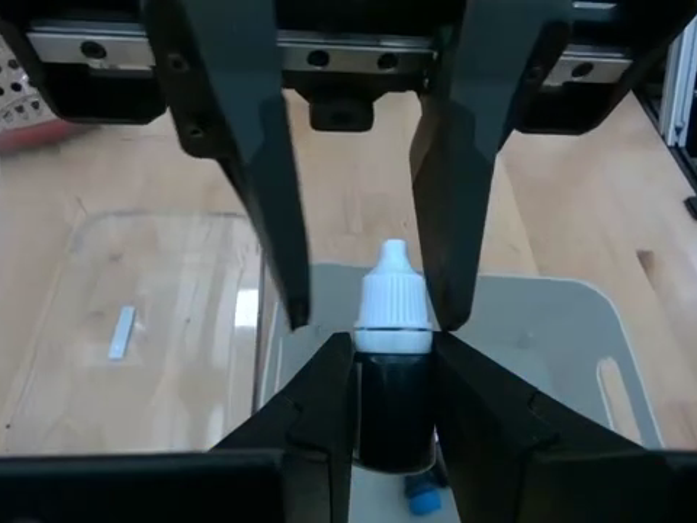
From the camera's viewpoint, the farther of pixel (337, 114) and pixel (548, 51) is pixel (337, 114).
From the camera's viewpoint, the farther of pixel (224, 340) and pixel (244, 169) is pixel (224, 340).
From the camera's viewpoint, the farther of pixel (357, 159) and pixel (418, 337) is pixel (357, 159).
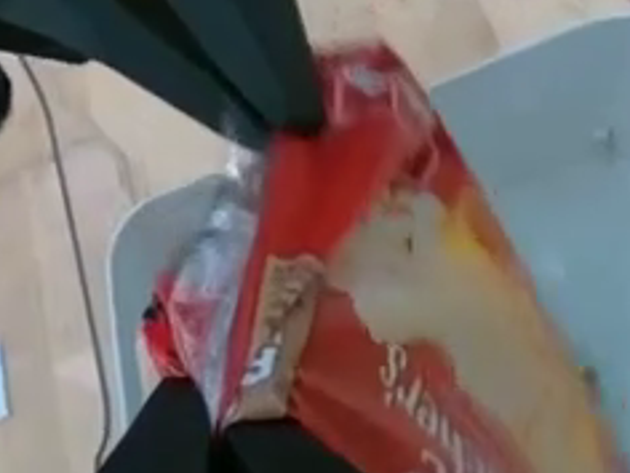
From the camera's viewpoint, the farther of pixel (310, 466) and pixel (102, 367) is pixel (102, 367).
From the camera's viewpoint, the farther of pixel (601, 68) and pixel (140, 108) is pixel (140, 108).
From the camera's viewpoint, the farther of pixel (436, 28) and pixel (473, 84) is pixel (436, 28).
